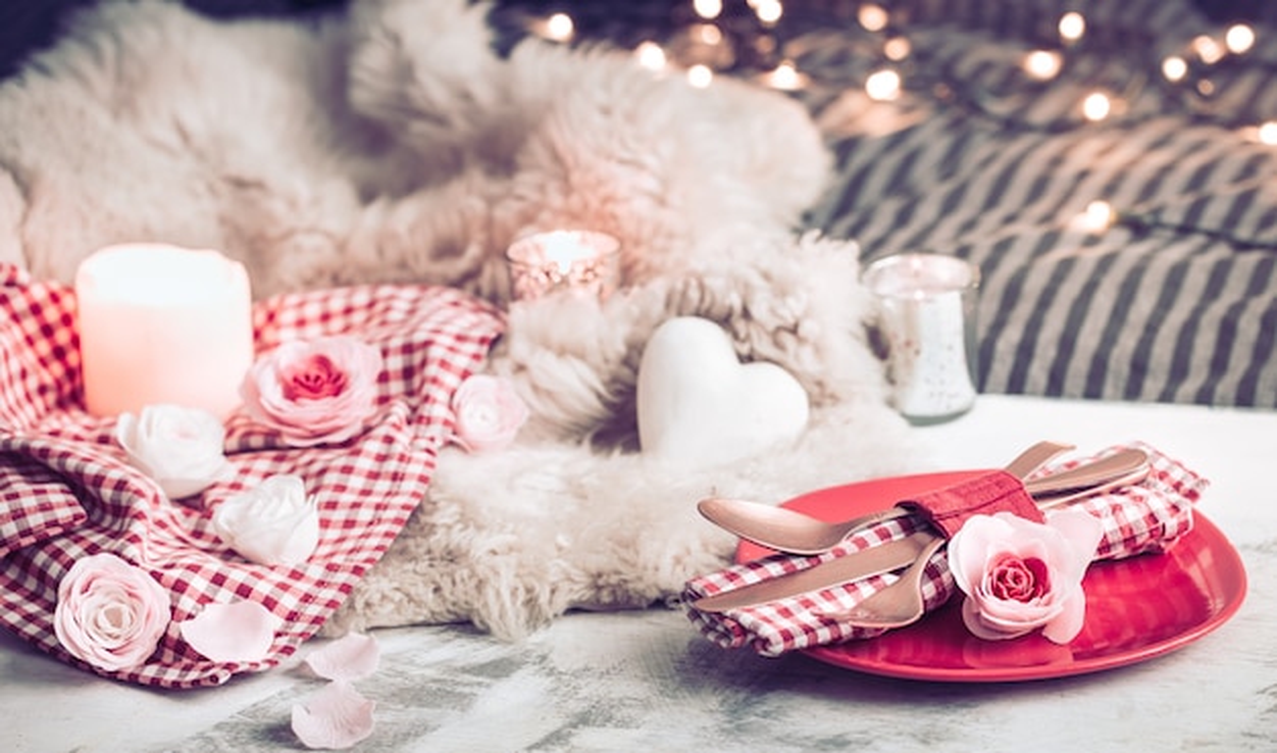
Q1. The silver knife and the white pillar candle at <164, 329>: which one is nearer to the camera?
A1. the silver knife

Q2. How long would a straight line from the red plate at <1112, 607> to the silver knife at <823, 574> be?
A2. 117 mm

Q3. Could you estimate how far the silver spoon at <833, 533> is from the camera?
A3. 960 mm

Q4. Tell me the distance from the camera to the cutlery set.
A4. 942 mm

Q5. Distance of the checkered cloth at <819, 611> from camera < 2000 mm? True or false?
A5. true

